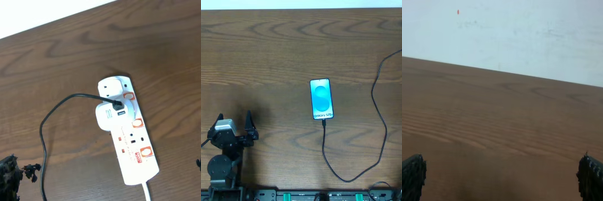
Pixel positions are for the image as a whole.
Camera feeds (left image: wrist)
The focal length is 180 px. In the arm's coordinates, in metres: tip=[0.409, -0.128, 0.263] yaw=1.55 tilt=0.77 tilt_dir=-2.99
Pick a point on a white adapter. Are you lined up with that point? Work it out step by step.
White adapter: at (109, 117)
Where the gripper would land if lowered straight down: (125, 162)
Error right in the image ≈ -0.024 m
Error up in the image ≈ 0.077 m
Image right, in the arm's axes = (cos(yaw), sin(yaw)) = (cos(1.55), sin(1.55)) = (0.021, 1.000)
Image up, in the arm's axes = (-sin(yaw), cos(yaw)) = (-1.000, 0.021)
Move = error right × image right + error up × image up = -0.024 × (0.021, 1.000) + 0.077 × (-1.000, 0.021) = (-0.078, -0.022) m
Goal = tip + move = (0.409, -0.128) + (-0.078, -0.022) = (0.331, -0.150) m
Distance to move = √((-0.078)² + (-0.022)²) = 0.081 m
Lined up (within 0.02 m)? 0.081 ≥ 0.02, so no
